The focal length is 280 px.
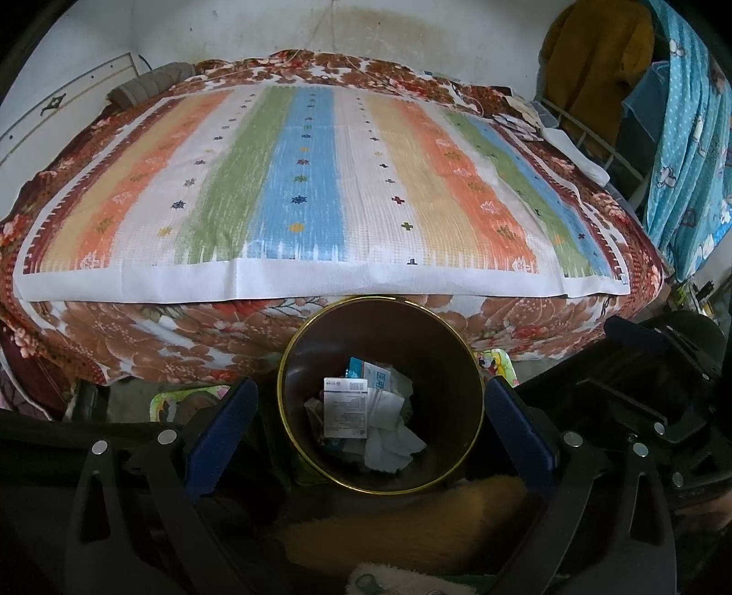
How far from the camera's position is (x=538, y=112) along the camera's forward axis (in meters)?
1.020

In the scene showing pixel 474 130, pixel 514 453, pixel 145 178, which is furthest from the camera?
pixel 474 130

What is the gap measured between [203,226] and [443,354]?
378 millimetres

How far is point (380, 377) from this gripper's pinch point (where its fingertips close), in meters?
0.327

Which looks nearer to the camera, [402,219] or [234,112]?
[402,219]

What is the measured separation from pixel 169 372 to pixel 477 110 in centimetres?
142.6

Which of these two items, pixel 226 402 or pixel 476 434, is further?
pixel 476 434

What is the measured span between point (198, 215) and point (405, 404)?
44.6cm

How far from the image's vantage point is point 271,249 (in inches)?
12.26

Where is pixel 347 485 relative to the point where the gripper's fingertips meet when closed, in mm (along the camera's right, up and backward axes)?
(-23, -148, -108)

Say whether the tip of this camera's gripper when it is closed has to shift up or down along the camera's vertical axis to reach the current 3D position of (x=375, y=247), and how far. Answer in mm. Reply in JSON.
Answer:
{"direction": "up", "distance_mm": 104}

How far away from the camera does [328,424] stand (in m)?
0.420

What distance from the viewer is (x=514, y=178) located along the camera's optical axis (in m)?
0.594

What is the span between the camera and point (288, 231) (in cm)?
33.0

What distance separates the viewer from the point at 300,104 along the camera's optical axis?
0.624 m

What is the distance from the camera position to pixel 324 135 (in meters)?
0.512

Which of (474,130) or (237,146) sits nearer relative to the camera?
(237,146)

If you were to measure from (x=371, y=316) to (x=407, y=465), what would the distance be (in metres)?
0.224

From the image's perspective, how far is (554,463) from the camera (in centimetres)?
5.5

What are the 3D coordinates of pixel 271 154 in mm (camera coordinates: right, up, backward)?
(-180, 270, -438)

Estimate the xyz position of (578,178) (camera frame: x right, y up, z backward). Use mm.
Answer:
(770, 459, -749)

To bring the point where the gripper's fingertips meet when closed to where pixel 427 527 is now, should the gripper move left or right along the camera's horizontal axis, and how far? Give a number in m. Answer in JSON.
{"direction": "right", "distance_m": 0.062}

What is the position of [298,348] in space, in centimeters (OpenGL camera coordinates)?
(-8.9, -5.6, -33.9)

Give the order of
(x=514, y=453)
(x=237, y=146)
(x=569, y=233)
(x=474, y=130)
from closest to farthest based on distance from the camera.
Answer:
(x=514, y=453)
(x=237, y=146)
(x=569, y=233)
(x=474, y=130)

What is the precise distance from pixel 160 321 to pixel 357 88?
39.73 inches

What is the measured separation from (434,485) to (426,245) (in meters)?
0.294

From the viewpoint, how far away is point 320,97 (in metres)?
0.680
